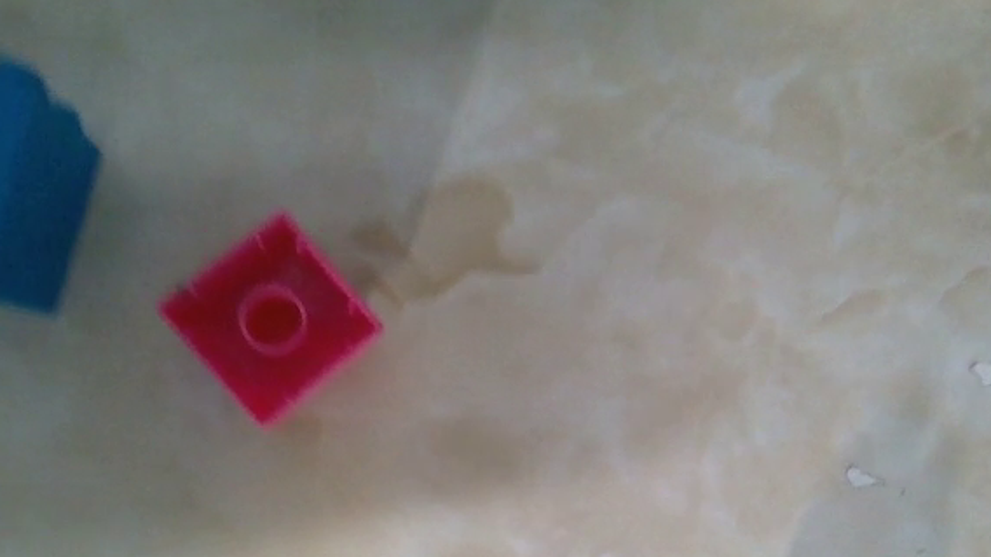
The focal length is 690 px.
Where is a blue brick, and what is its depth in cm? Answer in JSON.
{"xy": [20, 180], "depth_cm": 12.5}
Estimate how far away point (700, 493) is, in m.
0.18
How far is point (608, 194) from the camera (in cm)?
17.6
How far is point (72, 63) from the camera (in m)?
0.15
